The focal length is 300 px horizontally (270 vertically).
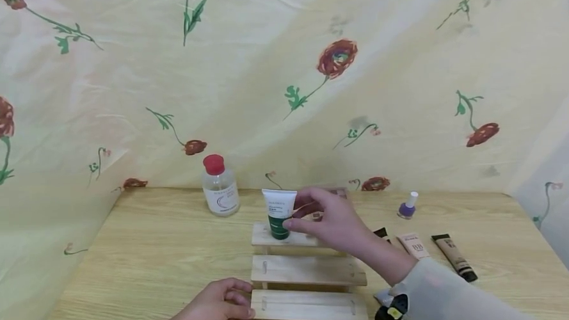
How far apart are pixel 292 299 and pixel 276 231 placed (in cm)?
13.9

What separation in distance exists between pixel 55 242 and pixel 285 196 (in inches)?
18.06

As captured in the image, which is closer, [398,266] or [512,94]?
[398,266]

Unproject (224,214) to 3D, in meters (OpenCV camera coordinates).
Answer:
(-0.145, 0.148, 0.721)

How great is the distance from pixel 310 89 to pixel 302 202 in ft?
0.77

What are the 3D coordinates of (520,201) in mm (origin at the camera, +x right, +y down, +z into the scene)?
(558, 110, 754)

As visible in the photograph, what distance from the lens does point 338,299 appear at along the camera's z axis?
52.8 cm

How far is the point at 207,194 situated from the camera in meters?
0.68

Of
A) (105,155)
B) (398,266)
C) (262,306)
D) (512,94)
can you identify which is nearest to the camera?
(398,266)

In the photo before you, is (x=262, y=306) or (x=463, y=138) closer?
(x=262, y=306)

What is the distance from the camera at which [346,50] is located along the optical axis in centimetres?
51.8

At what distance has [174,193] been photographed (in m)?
0.80

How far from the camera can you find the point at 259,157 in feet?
2.32

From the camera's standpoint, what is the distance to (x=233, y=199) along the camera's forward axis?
704 millimetres

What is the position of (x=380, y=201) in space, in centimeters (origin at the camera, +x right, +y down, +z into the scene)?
(23.6, 11.5, 75.9)

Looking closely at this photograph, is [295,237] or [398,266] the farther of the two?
[295,237]

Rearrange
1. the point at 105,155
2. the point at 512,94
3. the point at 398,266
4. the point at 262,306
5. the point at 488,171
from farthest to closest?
the point at 488,171
the point at 105,155
the point at 512,94
the point at 262,306
the point at 398,266

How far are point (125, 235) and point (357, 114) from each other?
0.60 m

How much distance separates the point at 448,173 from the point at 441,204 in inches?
3.41

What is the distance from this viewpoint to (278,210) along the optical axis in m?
0.49

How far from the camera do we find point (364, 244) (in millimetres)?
410

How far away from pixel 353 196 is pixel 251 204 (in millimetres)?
256

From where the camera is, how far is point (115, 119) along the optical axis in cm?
62.2
